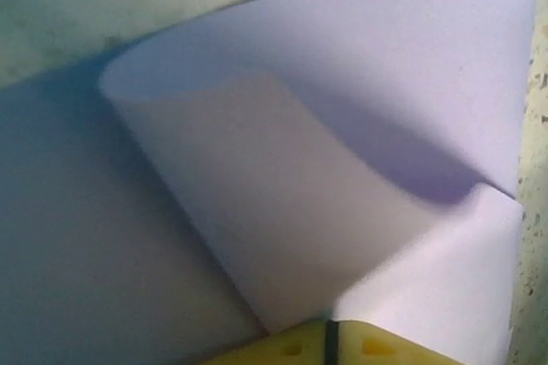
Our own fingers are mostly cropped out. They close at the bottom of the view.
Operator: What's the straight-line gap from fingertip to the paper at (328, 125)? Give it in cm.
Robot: approximately 4.2 cm
